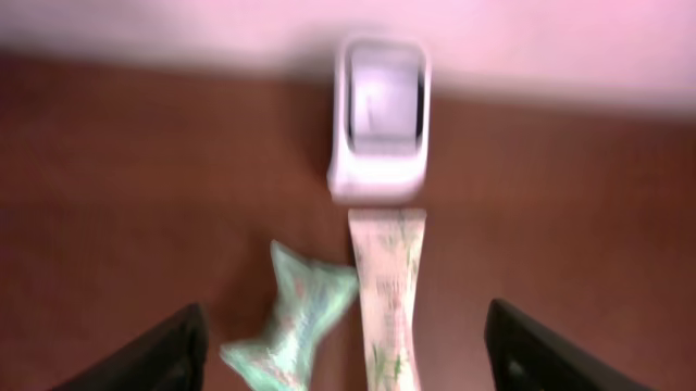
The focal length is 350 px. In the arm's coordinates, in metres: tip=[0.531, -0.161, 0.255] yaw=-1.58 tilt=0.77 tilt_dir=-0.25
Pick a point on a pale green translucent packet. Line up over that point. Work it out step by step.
Pale green translucent packet: at (272, 358)
Going straight down, the gripper lands at: (291, 305)
Offset right in the picture ≈ -0.012 m
Offset up in the picture ≈ -0.041 m
Picture right, in the arm's axes = (cos(yaw), sin(yaw)) = (cos(-1.58), sin(-1.58)) = (-0.009, -1.000)
Picture up, in the arm's axes = (-sin(yaw), cos(yaw)) = (1.000, -0.009)
Move = offset right × picture right + offset up × picture up = -0.012 × (-0.009, -1.000) + (-0.041) × (1.000, -0.009) = (-0.041, 0.012) m
New position = tip + move = (0.531, -0.161) + (-0.041, 0.012) = (0.490, -0.149) m
Length of the move = √((-0.041)² + 0.012²) = 0.043 m
Lined up already (within 0.02 m)? 0.043 ≥ 0.02, so no
